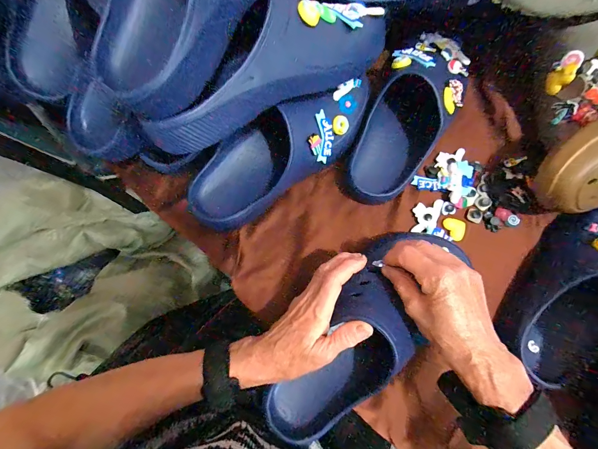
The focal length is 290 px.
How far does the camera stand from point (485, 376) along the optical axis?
233 millimetres

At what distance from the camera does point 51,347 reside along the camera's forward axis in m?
0.66

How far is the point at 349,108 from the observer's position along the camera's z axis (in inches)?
15.33

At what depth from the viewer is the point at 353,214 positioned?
407 millimetres

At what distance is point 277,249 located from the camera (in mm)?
396

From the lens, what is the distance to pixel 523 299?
1.160 ft

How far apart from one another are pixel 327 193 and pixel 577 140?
28.9 centimetres

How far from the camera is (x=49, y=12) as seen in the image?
377 mm

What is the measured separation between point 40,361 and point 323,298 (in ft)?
2.45

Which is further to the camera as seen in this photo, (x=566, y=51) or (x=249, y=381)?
(x=566, y=51)

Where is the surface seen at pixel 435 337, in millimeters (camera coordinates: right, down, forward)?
(120, 99, 253)

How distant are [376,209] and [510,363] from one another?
0.746 feet

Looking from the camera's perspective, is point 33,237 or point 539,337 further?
point 33,237

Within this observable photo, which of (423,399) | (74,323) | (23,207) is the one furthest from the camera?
(23,207)

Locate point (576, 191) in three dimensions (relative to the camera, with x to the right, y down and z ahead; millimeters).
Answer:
(310, -37, 323)

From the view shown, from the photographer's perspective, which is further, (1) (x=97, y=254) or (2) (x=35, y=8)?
(1) (x=97, y=254)

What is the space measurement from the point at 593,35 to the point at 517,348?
1.210 feet

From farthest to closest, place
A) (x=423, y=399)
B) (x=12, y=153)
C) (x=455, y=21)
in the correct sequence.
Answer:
(x=12, y=153)
(x=455, y=21)
(x=423, y=399)

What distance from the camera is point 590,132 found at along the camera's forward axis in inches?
12.55

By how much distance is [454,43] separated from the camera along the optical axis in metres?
0.40

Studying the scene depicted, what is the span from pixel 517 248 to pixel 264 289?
353 mm

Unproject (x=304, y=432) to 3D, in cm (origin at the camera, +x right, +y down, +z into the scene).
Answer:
(0.6, 22.7, 31.5)

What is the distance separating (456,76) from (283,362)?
0.43 m
